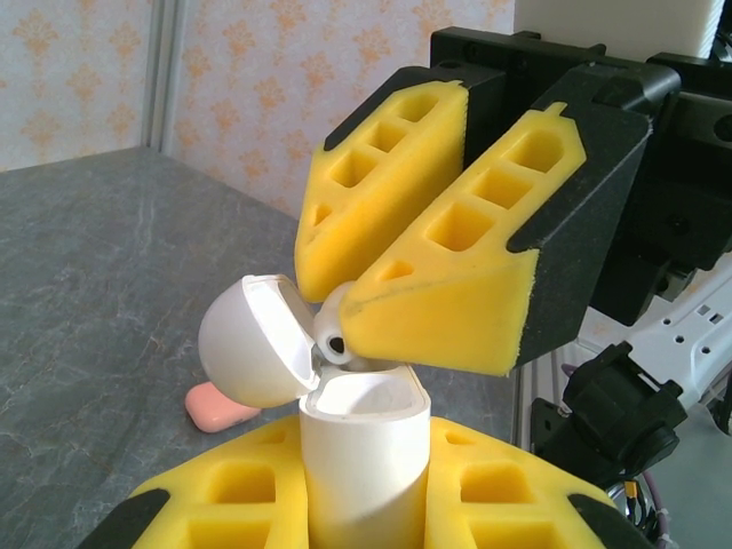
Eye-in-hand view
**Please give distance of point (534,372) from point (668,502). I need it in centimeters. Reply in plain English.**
The distance is about 19.3 centimeters.

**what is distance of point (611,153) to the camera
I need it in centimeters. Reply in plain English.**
About 8.4 centimeters from the camera.

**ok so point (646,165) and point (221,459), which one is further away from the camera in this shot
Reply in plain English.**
Point (646,165), by depth.

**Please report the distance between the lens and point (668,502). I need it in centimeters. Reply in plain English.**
About 48.4 centimeters from the camera.

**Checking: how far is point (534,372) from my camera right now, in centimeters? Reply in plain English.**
59.7 centimeters.

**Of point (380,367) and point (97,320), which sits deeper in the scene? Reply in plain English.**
Point (97,320) is farther.

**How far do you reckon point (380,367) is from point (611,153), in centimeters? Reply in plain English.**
roughly 6.1 centimeters

